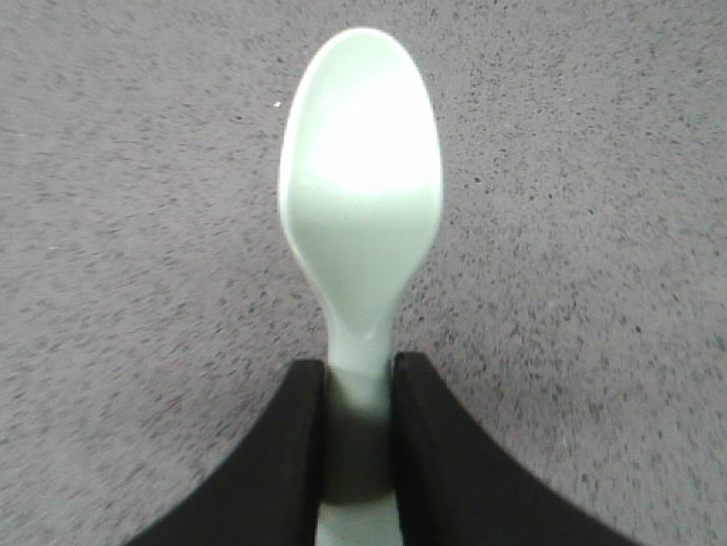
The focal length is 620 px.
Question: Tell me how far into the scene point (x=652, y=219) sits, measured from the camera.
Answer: Maybe 13.6 inches.

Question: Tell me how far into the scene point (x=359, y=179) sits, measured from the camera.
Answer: Maybe 5.4 inches.

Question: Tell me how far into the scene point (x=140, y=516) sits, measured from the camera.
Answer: Maybe 11.6 inches.

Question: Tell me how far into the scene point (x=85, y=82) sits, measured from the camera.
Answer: Maybe 14.2 inches.

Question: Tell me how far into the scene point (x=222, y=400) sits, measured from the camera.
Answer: Maybe 12.2 inches.

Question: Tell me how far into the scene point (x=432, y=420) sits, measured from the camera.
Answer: Maybe 3.7 inches.

